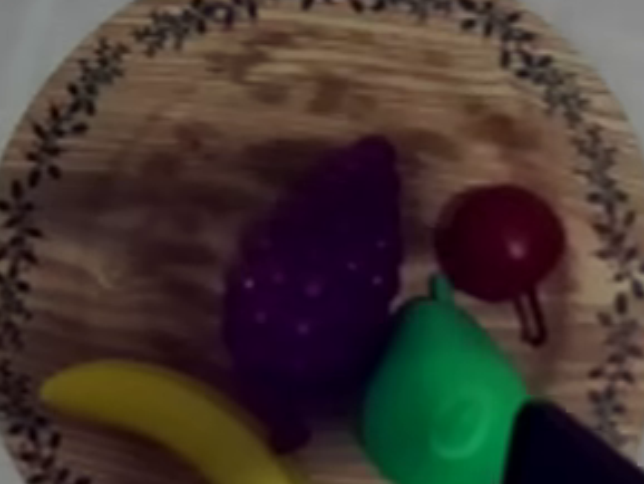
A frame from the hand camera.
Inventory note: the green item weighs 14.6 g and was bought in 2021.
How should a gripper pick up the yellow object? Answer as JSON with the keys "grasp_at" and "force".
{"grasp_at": "across the middle of its curved body", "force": "gentle"}
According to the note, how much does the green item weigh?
14.6 g
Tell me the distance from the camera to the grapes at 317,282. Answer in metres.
0.322
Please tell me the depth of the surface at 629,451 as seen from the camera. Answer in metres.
0.345
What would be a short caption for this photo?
Toy fruit on a wooden plate
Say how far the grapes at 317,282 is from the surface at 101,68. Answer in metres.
0.148
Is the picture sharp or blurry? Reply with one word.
Blurry
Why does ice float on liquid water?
Ice floats because it is less dense than liquid water.
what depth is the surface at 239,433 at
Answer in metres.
0.328
